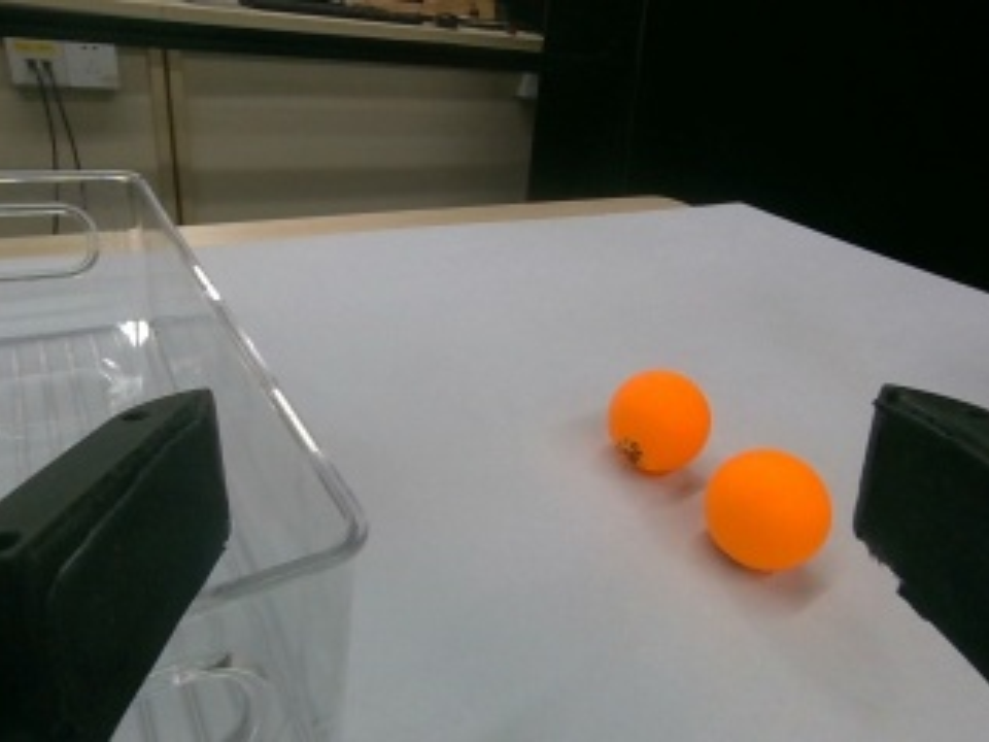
Would you mind estimating how wide the smooth orange ball at 764,493 is (centimeters)? Round it. -> Around 4 cm.
the depth at the smooth orange ball at 764,493 (centimeters)? Round it. -> Around 21 cm.
